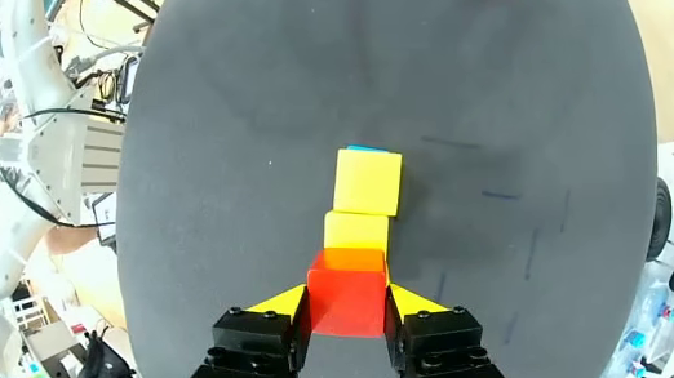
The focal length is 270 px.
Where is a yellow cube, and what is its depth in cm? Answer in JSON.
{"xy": [367, 182], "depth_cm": 12.9}
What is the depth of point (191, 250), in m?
0.23
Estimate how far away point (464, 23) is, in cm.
20.6
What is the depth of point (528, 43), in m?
0.20
